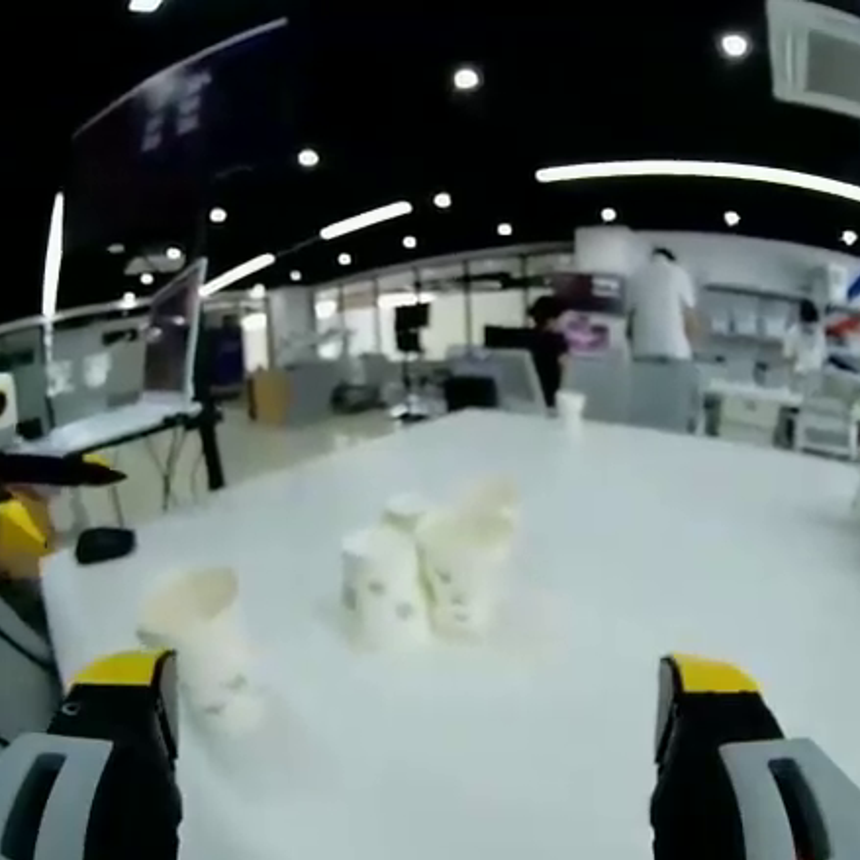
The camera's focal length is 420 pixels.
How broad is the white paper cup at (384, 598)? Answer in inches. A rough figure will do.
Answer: 2 inches
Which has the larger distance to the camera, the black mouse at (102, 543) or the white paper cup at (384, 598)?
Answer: the black mouse
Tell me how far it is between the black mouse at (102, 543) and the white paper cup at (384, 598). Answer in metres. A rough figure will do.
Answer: 0.42 metres
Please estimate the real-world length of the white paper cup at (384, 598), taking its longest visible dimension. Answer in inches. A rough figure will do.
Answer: 4 inches
